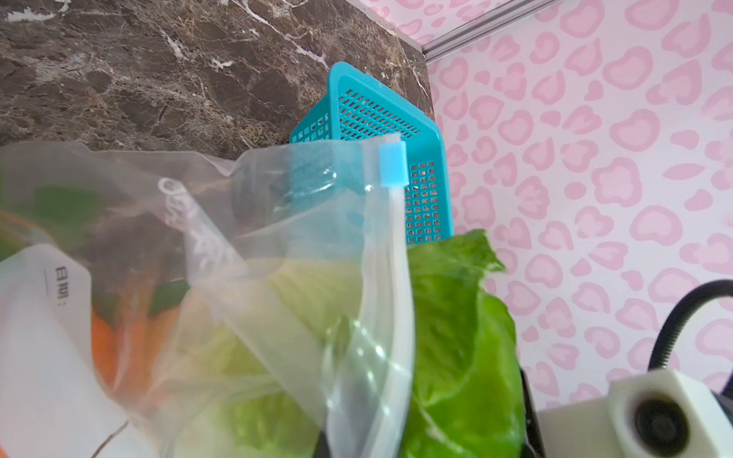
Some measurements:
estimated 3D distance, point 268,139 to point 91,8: 0.183 metres
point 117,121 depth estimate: 0.260 metres
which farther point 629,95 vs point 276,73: point 629,95
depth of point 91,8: 0.252 metres
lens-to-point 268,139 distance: 0.384 metres
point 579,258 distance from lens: 0.728 metres
